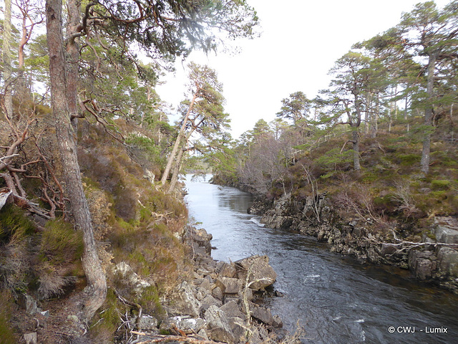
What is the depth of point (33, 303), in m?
3.17
